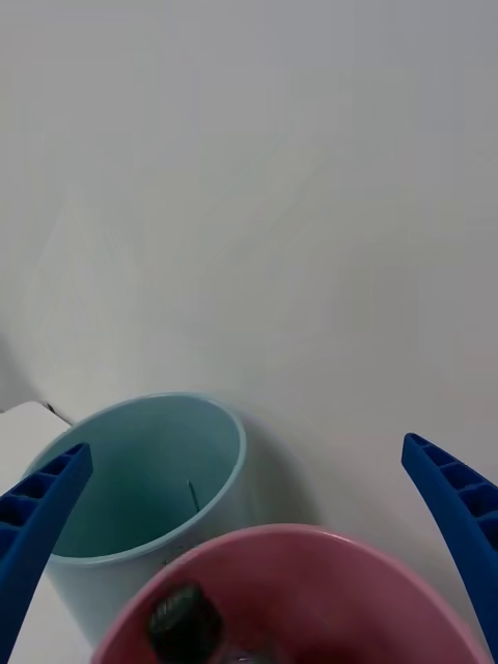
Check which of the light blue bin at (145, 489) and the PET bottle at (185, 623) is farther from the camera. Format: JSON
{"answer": "light blue bin"}

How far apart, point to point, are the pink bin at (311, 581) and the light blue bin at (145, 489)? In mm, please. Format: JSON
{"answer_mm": 203}

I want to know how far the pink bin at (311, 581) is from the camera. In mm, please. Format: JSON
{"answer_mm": 231}

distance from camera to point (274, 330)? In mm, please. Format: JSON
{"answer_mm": 276}

